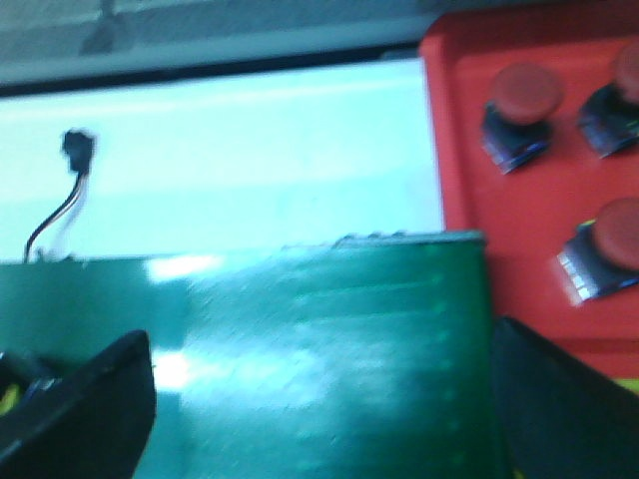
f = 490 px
Were this image turned on its side clockwise, would the red cap located at (x=526, y=90) be shown above or below the red button located at (x=626, y=67)?
above
If one arm comes in from the left edge of the photo and another from the right, which arm is nearer to the red tray located at (x=529, y=210), left or right?
right
Starting from the middle of the photo, should the arm slide right or left to touch the red button located at (x=626, y=67)?
right
Relative to the red cap located at (x=526, y=90), is steering to the left a move away from or toward it?
away from
